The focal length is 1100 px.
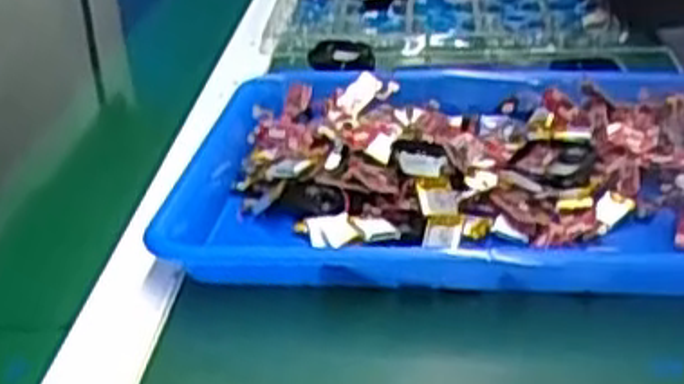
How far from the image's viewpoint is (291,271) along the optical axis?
0.50 meters

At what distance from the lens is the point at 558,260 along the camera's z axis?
1.564 ft

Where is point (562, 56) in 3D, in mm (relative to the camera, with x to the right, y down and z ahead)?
(162, -99, 801)

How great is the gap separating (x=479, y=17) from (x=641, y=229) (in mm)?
370

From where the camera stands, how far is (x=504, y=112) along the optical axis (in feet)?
2.13

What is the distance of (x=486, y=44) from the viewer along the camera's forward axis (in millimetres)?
820

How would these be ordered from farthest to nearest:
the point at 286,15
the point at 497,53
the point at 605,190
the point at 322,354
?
the point at 286,15 > the point at 497,53 > the point at 605,190 > the point at 322,354

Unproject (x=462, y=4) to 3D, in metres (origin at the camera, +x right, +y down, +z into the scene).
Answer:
(0.100, -0.155, 0.903)

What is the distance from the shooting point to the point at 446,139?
611 mm

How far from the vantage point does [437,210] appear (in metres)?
0.55

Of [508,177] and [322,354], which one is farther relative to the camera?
[508,177]

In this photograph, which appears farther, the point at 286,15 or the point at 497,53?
the point at 286,15

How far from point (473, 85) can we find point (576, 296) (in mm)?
227

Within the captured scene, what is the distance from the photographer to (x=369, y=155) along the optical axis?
1.966 feet

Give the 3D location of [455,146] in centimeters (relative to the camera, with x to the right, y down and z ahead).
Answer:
(6.3, -2.5, 61.1)

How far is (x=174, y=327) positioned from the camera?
501 mm

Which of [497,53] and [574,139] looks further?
[497,53]

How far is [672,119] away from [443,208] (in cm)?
16.2

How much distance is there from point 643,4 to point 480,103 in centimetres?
21.2

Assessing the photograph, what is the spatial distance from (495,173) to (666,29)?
304mm

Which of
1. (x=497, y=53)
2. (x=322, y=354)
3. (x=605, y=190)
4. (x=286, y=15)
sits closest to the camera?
(x=322, y=354)

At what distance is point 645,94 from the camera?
0.65 metres

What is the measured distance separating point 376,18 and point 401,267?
45.4 centimetres
